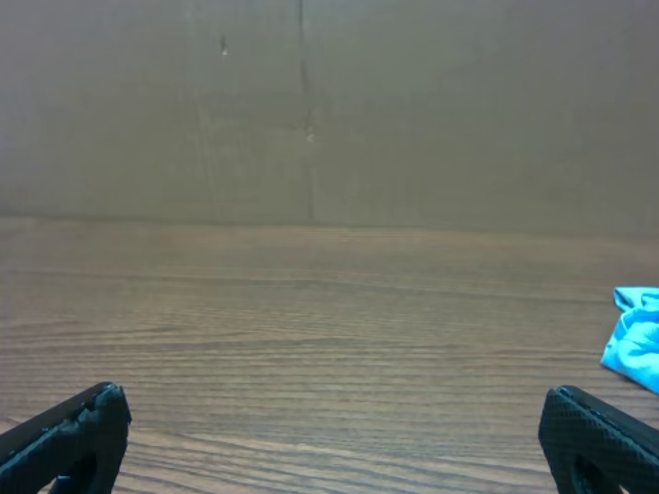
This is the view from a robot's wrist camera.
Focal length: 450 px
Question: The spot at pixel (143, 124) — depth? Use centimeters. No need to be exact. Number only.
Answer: 61

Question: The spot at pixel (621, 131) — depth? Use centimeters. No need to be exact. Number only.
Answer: 53

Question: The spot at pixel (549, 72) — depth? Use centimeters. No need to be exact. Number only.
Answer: 51

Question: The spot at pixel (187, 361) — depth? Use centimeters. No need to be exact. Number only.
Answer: 39

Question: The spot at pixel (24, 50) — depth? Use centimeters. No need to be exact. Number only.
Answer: 59

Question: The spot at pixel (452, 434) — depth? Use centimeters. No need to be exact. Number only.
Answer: 31

